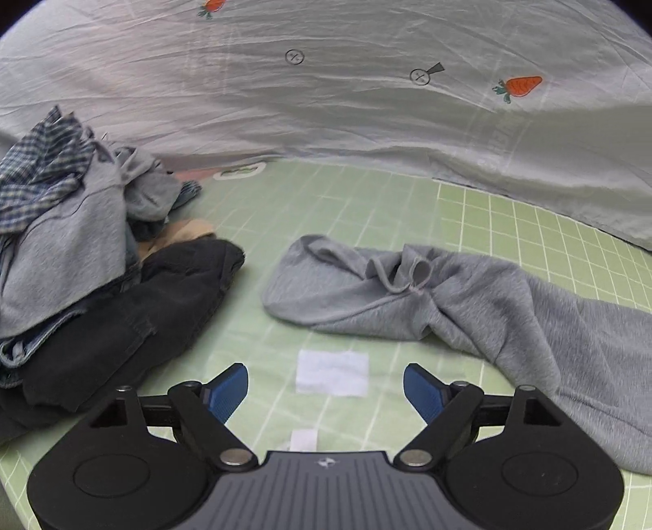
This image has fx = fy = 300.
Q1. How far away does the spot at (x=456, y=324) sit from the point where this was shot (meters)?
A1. 0.248 meters.

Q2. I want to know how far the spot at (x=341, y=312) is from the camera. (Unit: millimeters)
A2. 284 millimeters.

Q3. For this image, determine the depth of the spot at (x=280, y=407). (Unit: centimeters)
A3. 24.3 centimeters.

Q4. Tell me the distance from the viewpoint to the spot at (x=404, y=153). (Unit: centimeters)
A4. 44.2 centimeters.

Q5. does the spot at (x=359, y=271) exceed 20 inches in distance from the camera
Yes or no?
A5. No.

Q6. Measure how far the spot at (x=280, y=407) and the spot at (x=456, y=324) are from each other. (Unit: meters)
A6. 0.166 meters.

